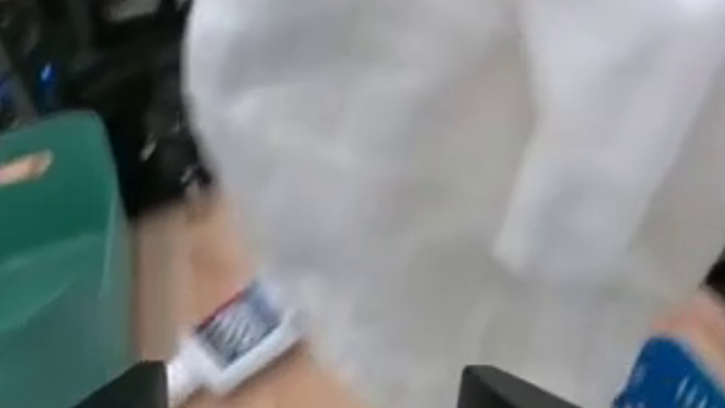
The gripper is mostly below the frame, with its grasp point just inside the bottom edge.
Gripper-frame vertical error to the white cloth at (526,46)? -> up by 48 mm
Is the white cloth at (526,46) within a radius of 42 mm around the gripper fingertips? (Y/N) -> N
